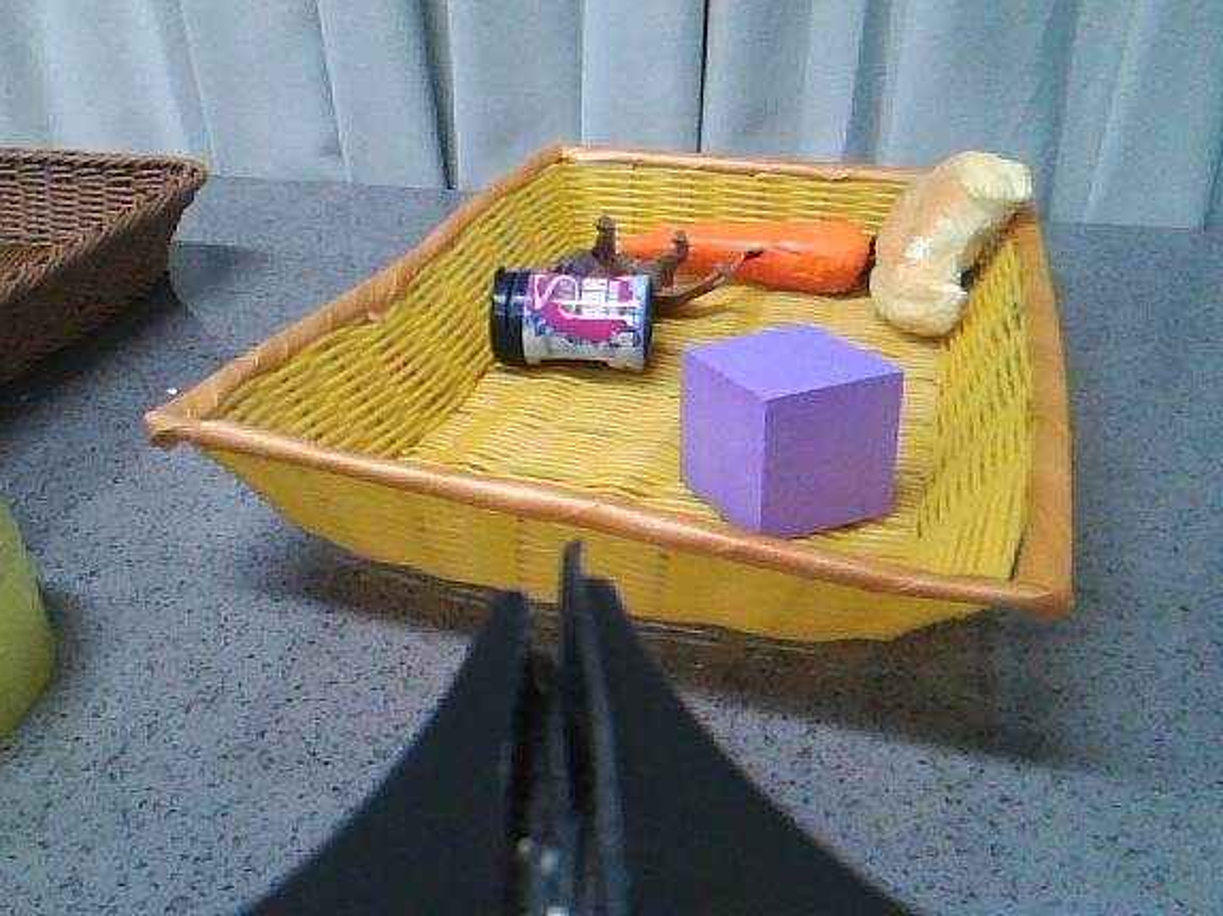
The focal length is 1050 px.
- Suppose a caption reads 'the carrot at (804,254) appears on the right side of the black-capped can at (552,318)'. Is the caption correct?
- yes
- Subtracting the camera distance of the purple block at (789,410) from that of the carrot at (804,254), is the result negative or positive?
- positive
- If the gripper is at the image centre, which way, right or left, must it move in the image to reach the carrot at (804,254)?
- right
- Suppose the image were accidentally flipped top-to-bottom. On which side of centre would the yellow basket at (420,414) then be, left or right?
- left
- Would it be a mistake to say the carrot at (804,254) is farther from the camera than the purple block at (789,410)?
- no
- Suppose something hits the purple block at (789,410) on the side opposite the black-capped can at (552,318). Does the purple block at (789,410) move right or left in the image?
- left
